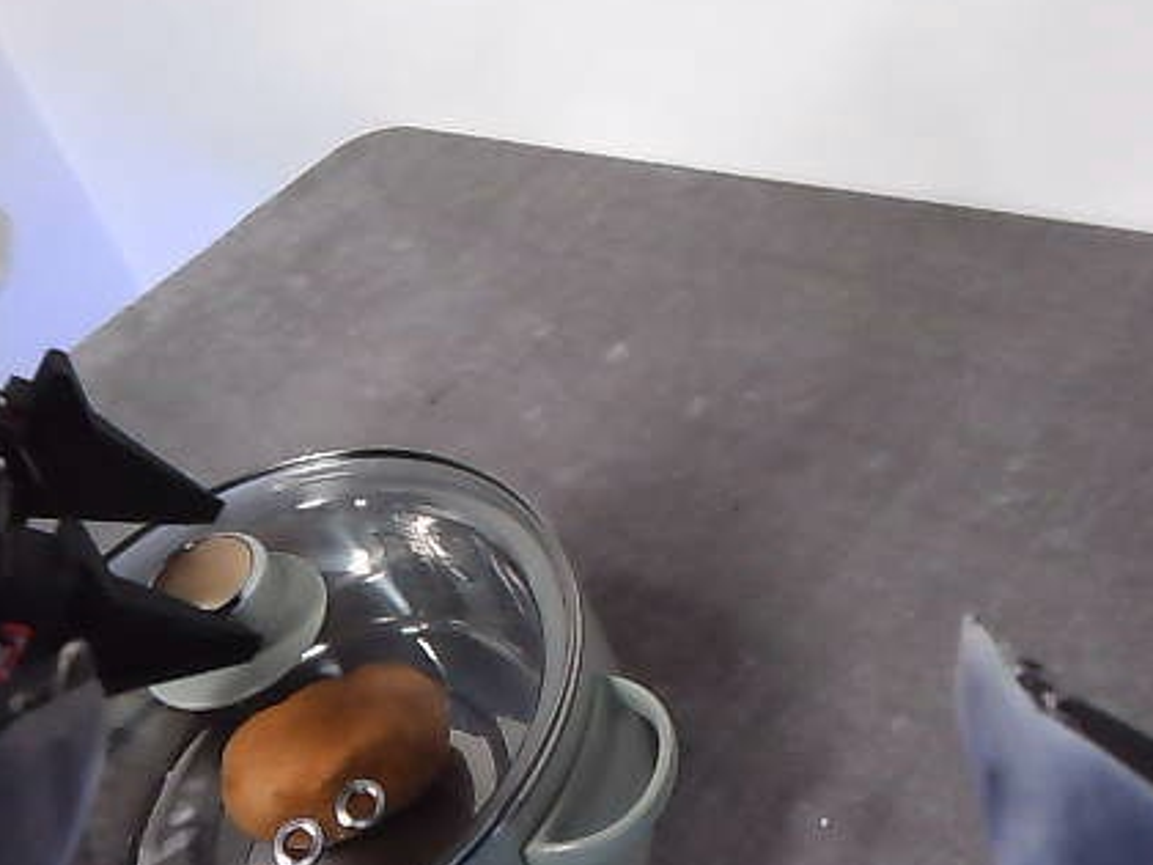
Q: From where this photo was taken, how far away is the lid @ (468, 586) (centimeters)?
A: 53.2 cm
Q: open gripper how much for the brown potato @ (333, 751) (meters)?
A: 0.061 m
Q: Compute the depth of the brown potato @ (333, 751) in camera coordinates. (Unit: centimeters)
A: 47.2 cm
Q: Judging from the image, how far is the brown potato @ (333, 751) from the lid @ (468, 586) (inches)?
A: 3.7 in
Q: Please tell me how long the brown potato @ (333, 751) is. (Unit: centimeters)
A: 9.5 cm
